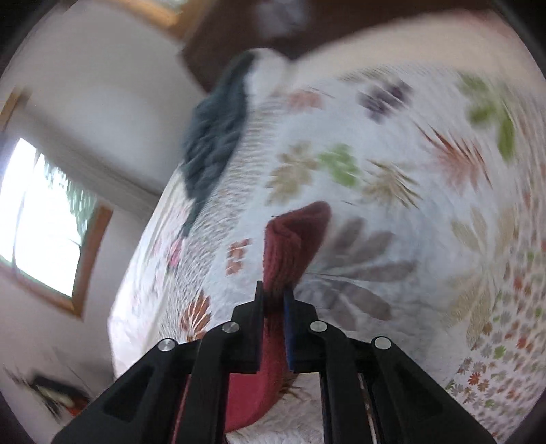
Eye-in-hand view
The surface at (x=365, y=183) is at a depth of 0.269 meters.
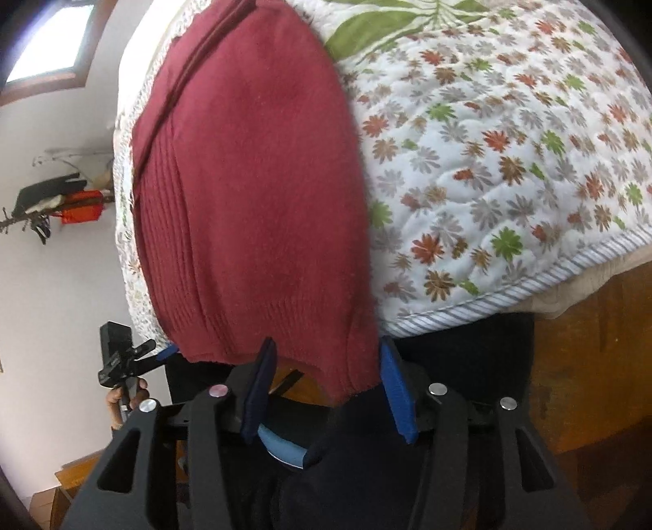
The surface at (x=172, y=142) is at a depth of 0.261 meters.
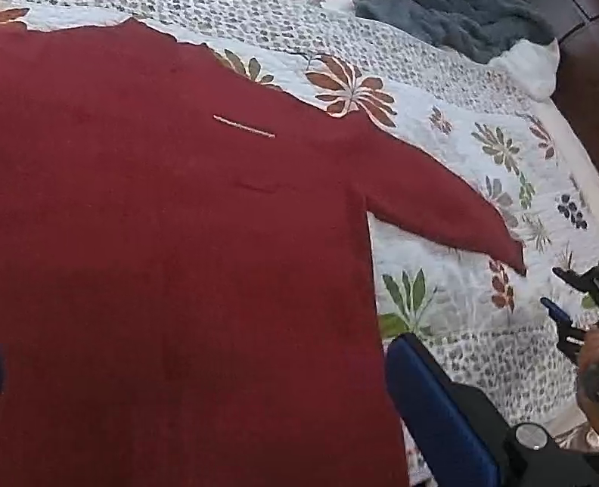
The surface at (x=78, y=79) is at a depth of 0.449 meters.
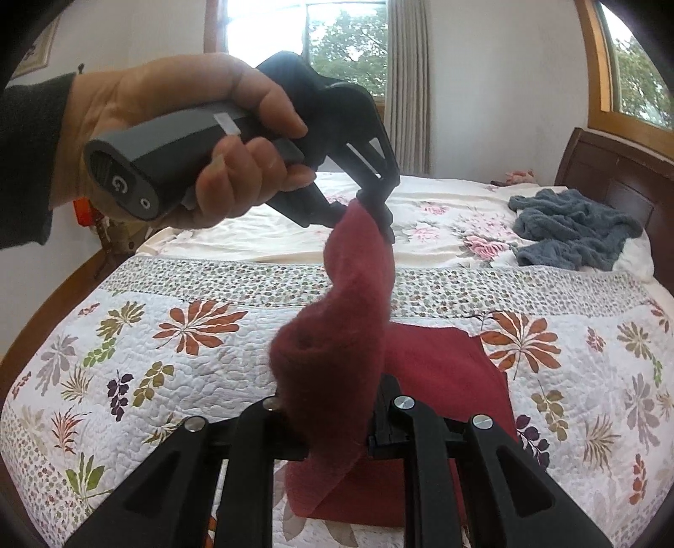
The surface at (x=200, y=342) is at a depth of 0.369 meters.
